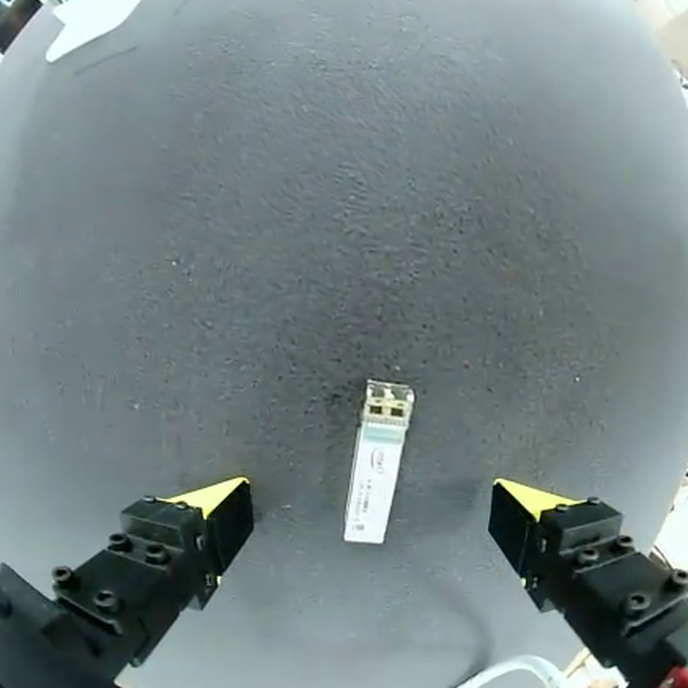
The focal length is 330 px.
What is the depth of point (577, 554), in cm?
5.8
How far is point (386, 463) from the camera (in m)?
0.100
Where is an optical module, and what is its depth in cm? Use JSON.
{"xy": [378, 462], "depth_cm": 9.9}
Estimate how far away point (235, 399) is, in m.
0.101
